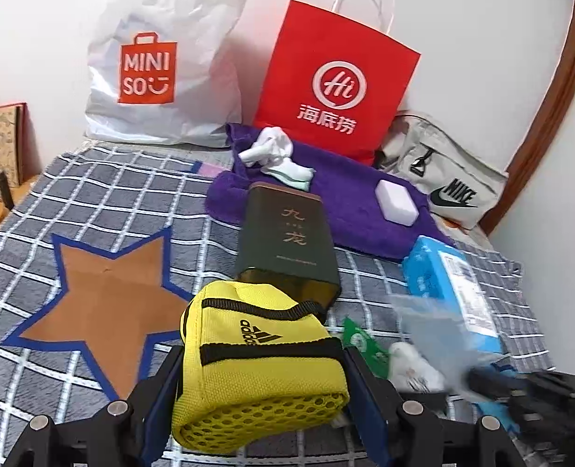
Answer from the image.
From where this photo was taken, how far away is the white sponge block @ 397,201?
43.6 cm
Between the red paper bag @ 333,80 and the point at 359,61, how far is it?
5.5 cm
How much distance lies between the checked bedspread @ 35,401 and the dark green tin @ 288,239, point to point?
23.2 cm
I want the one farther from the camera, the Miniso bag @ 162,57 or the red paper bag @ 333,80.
the red paper bag
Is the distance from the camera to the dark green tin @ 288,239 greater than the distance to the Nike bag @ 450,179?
no
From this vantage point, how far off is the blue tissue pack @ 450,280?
28.2 cm
